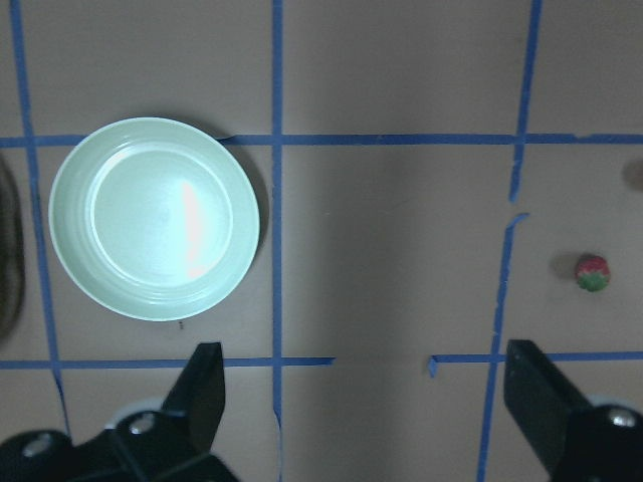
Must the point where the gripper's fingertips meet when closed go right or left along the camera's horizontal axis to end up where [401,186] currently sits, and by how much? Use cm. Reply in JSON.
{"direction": "right", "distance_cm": 6.0}

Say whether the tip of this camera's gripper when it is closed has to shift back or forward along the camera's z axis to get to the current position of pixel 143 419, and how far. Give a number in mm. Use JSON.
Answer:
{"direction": "back", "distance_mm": 59}

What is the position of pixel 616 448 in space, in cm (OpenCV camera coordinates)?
(5.6, 4.1, 9.1)

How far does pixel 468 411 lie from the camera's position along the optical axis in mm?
533

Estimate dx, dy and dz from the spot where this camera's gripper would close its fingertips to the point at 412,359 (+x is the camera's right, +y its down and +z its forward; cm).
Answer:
(8.0, 9.4, 35.7)

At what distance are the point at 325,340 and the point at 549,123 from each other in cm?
31.7

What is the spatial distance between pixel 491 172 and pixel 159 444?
437mm

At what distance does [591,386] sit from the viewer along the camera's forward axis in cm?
53.2

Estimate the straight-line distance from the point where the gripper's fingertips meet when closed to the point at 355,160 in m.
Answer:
0.325

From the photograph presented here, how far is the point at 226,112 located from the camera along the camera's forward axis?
44.8 cm

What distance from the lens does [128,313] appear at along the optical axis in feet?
1.529

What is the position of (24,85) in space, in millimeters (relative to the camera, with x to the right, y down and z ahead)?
(-285, -144, 438)

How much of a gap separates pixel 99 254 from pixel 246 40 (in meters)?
0.253

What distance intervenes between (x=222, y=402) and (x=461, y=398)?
17.52 inches

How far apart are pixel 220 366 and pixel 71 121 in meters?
0.401

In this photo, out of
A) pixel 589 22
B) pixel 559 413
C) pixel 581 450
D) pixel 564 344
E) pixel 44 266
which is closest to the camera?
pixel 581 450

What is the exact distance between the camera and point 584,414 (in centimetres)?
10.8

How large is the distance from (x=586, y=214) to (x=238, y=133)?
0.361m

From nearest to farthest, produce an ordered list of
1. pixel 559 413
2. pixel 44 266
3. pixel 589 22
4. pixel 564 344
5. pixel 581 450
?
pixel 581 450 → pixel 559 413 → pixel 589 22 → pixel 44 266 → pixel 564 344

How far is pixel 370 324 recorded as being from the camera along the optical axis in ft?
1.654

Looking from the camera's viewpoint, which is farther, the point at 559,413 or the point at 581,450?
the point at 559,413

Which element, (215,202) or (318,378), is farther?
(318,378)

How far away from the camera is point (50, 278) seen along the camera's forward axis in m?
0.482

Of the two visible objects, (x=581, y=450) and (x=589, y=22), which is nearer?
(x=581, y=450)

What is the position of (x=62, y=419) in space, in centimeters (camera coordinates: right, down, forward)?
(-29.7, 20.0, 52.1)

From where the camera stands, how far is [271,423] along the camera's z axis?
52.9cm

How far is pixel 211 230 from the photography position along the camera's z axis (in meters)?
0.469
